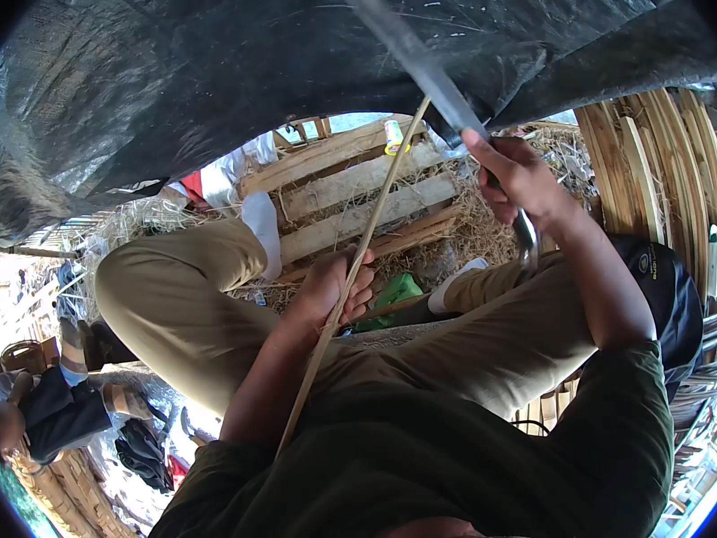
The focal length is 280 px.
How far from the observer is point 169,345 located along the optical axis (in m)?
0.289

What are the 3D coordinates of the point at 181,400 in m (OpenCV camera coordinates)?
(-0.493, 0.368, 0.585)

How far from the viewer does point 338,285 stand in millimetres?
311

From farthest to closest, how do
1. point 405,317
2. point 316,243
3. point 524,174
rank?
point 405,317, point 316,243, point 524,174

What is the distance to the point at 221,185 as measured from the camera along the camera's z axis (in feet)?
2.409

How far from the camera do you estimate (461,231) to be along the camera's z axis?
1.114 meters

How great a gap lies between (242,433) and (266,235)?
53.4 cm

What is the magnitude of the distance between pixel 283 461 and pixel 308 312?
17.0 centimetres

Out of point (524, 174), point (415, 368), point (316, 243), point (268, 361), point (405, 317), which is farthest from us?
point (405, 317)

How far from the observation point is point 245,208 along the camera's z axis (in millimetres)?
753

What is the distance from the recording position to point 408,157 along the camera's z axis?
30.95 inches

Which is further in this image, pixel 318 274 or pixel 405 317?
pixel 405 317

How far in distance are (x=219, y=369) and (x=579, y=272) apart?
18.95 inches

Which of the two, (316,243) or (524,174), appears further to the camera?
(316,243)

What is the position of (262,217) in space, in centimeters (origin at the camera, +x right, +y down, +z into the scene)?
(-27.4, -14.4, 73.9)

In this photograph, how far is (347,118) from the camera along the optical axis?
1247 millimetres

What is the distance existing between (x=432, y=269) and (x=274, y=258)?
639 millimetres

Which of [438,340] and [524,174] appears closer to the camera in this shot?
[524,174]

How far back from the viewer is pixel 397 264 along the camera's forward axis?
1.087m

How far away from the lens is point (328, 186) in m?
0.797

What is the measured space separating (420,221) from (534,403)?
2.034ft

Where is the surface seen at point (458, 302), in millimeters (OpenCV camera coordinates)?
(243, 81, 639)

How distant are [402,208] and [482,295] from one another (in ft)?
1.161
